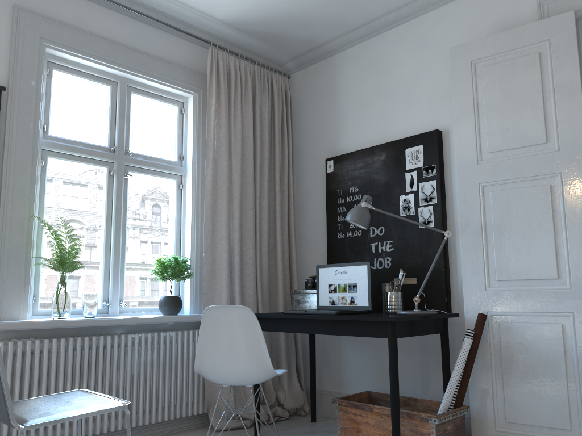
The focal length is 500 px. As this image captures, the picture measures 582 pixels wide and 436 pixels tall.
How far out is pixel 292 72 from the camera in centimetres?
428

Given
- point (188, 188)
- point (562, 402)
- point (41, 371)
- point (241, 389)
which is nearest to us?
point (562, 402)

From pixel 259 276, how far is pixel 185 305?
21.9 inches

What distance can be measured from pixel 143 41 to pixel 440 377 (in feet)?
9.68

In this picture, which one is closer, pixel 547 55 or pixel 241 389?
pixel 547 55

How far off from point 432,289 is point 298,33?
83.5 inches

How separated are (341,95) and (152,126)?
144cm

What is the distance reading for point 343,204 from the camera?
3.69 m

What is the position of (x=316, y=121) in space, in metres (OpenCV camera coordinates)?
(0.20, -0.85, 4.04)

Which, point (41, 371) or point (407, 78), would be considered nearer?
point (41, 371)

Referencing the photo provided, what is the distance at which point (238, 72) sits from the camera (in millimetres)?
3739

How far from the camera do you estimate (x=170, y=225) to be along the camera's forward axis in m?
3.60

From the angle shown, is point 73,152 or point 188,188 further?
point 188,188

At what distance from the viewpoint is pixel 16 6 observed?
287 centimetres

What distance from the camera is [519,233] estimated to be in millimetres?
2702

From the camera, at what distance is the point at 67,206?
3.10 m

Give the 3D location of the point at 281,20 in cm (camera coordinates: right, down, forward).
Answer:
(-7, -148, 360)

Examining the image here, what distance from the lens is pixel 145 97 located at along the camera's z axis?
3.56 meters

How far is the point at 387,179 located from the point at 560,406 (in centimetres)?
168

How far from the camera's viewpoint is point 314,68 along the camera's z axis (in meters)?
4.11

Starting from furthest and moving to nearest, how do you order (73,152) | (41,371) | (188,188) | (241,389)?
1. (188,188)
2. (241,389)
3. (73,152)
4. (41,371)

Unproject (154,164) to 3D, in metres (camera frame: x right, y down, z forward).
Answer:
(-0.95, -0.43, 3.50)

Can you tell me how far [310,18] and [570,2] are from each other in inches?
64.4
